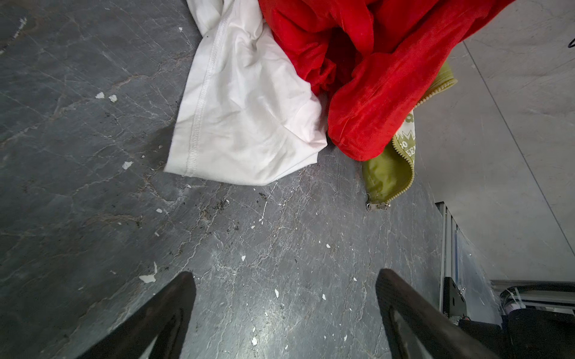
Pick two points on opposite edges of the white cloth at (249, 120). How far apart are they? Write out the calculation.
Real size ≈ 18.8 cm
Edges: (241, 185), (264, 19)
Size in the image = √((264 − 241)² + (185 − 19)²) = 168 px
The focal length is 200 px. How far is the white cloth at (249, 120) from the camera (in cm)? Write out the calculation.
Distance = focal length × real size / size in the image = 200 × 18.8 / 168 = 22.4 cm
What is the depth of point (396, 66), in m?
0.190
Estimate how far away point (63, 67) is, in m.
0.142
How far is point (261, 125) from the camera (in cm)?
20.5
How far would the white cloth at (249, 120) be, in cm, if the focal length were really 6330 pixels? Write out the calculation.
Distance = focal length × real size / size in the image = 6330 × 18.8 / 168 = 708.4 cm
